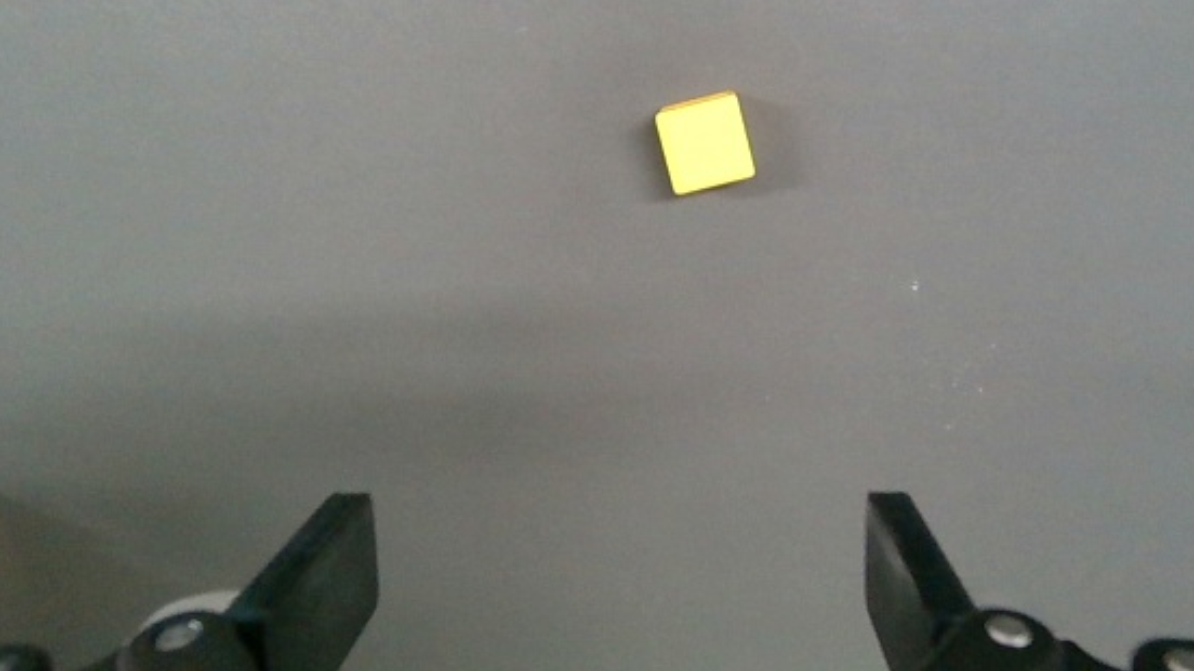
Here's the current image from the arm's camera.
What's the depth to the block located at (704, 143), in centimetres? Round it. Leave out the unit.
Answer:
50
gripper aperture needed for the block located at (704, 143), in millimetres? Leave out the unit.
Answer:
54
